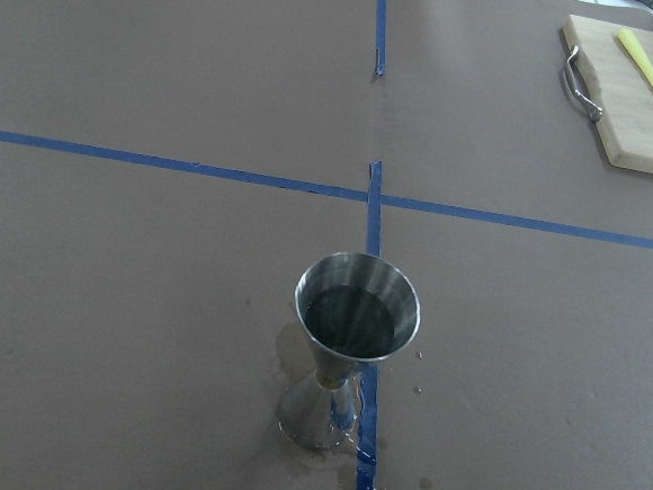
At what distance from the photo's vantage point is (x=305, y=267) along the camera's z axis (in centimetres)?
34.5

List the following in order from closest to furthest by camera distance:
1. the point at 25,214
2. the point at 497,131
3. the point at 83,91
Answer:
the point at 25,214, the point at 83,91, the point at 497,131

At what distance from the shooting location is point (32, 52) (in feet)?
1.442

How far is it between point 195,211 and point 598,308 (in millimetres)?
287

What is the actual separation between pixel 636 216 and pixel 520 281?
140 mm

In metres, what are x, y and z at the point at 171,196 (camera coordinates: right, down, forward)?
(-0.107, -0.034, 0.366)

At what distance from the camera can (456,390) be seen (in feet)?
1.004

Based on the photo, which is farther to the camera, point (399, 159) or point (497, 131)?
point (497, 131)

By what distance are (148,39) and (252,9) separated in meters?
0.116

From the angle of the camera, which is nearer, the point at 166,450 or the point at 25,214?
the point at 166,450

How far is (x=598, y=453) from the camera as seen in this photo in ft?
0.965

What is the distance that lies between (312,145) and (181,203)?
0.382 ft

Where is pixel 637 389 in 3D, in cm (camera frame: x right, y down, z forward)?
(19.6, 9.1, 32.4)

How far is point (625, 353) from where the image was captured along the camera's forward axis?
1.116 ft

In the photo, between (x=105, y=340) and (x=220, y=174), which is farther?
(x=220, y=174)

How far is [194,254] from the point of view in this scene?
0.339m

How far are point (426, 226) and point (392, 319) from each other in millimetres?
182

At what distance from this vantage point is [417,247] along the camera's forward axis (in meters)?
0.371

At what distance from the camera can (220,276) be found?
0.331m

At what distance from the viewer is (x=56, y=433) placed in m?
0.260

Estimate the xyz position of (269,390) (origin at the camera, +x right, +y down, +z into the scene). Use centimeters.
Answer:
(-3.1, 8.0, 28.9)

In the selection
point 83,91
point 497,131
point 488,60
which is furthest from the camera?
point 488,60

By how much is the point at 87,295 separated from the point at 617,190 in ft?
1.369
